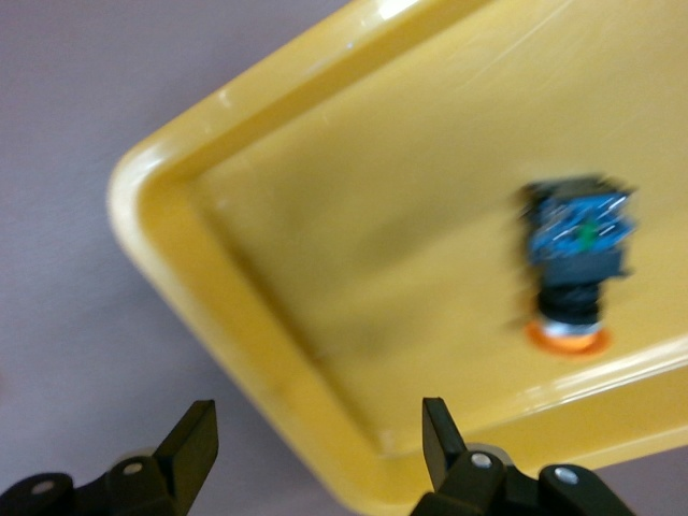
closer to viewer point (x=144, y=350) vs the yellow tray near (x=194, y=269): yellow tray near (x=194, y=269)
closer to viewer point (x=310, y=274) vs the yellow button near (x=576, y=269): yellow button near (x=576, y=269)
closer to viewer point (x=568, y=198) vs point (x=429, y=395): point (x=568, y=198)
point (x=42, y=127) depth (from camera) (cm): 19.3
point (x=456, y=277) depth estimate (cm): 21.5
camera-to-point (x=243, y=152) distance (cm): 19.2
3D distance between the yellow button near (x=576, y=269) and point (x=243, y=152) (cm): 15.6
